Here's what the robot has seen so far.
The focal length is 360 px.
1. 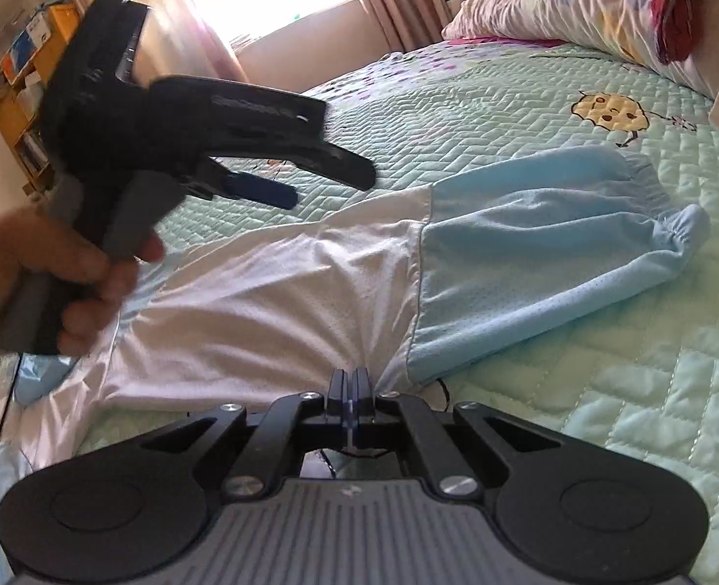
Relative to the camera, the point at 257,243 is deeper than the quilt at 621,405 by 188 millimetres.
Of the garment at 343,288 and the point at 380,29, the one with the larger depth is the point at 380,29.
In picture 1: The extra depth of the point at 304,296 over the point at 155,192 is 63 millimetres.
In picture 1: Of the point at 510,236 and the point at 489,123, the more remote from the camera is the point at 489,123.
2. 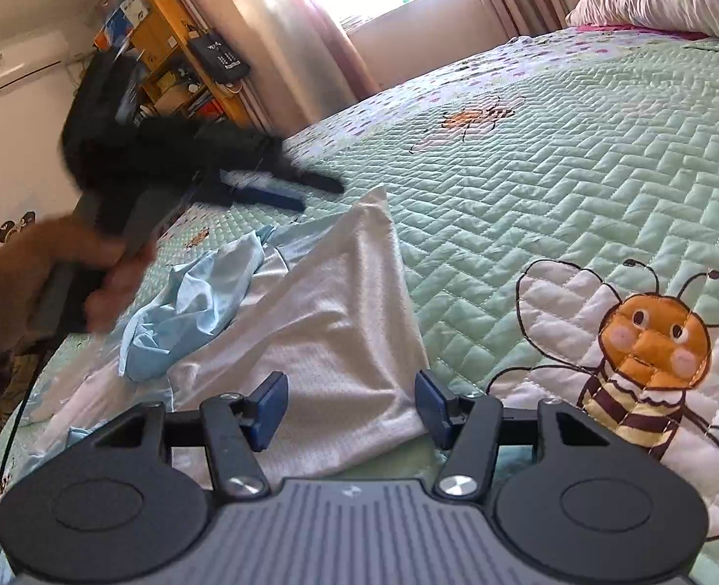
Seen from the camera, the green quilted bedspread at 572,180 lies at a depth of 202 millimetres.
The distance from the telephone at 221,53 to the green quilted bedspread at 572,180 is 2295 millimetres.
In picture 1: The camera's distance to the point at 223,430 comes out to 75 millimetres.
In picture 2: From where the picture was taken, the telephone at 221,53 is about 1762 millimetres away.
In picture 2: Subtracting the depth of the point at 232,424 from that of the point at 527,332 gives 60 millimetres.
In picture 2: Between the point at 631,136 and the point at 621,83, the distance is 179 millimetres.
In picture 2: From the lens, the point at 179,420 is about 84 millimetres away.
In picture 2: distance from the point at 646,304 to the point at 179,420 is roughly 166 millimetres
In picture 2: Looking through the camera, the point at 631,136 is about 204 millimetres away.
